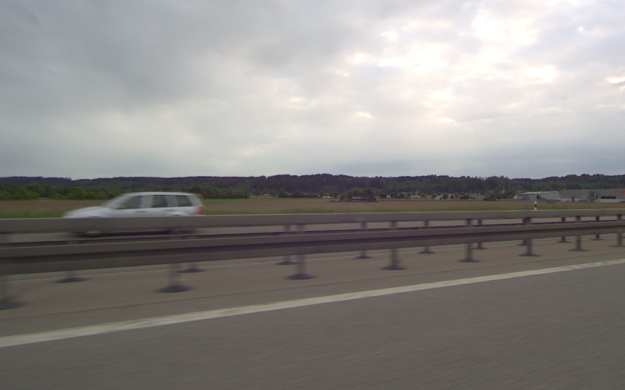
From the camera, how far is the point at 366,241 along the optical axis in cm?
756

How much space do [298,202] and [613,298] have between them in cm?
2011

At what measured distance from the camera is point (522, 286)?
6141 mm

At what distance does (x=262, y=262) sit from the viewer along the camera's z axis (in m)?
9.57

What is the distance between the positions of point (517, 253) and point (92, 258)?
340 inches

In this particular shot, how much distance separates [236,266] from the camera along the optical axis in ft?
29.2

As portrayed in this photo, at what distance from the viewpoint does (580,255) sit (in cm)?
897

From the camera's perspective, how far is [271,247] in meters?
6.68

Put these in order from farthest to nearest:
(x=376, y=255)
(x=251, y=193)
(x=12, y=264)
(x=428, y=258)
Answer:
(x=251, y=193), (x=376, y=255), (x=428, y=258), (x=12, y=264)

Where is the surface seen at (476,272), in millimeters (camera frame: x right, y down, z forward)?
(2841, 1296, 7123)

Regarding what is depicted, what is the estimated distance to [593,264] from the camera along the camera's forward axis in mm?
8060

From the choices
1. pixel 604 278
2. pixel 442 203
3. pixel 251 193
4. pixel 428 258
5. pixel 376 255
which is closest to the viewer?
pixel 604 278

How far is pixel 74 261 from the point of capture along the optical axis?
5.66 m

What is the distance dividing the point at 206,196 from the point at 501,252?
10.6m

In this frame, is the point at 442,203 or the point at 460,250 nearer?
the point at 460,250

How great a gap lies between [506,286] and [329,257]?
4838 mm

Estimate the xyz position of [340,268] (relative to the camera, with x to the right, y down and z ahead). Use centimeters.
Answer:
(54, 134, 805)

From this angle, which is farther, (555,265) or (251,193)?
(251,193)

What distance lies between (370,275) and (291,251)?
4.56 ft

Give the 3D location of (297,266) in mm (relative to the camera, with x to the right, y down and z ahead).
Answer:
(-279, 1379, 8617)

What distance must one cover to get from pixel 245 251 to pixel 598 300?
4993mm

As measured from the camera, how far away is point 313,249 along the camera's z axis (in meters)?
7.02

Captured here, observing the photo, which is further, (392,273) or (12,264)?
(392,273)
